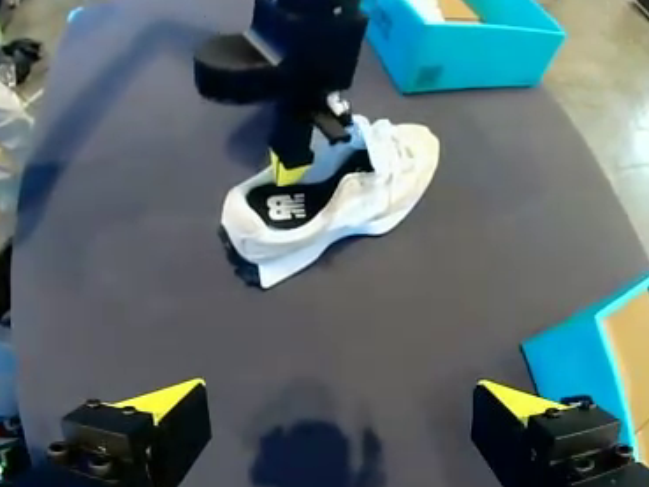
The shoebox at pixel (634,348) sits 39.0cm from the camera.
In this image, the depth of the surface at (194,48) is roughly 57.9cm.
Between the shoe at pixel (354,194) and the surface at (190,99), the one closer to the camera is the shoe at pixel (354,194).
